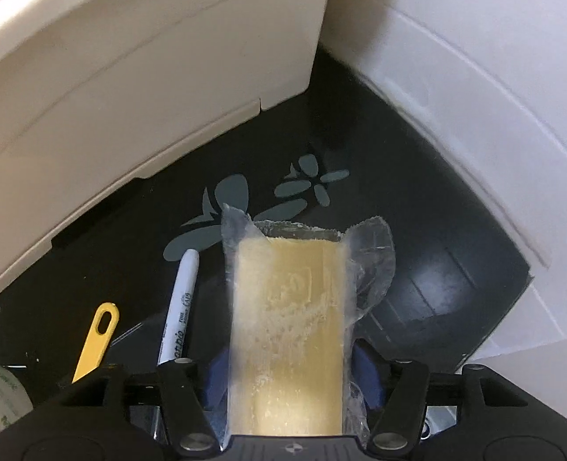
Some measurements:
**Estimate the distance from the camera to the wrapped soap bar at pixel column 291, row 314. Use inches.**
4.7 inches from the camera.

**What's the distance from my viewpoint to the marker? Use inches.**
Roughly 6.2 inches.

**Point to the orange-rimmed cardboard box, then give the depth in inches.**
I don't see any orange-rimmed cardboard box in this image.

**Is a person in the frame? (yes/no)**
No

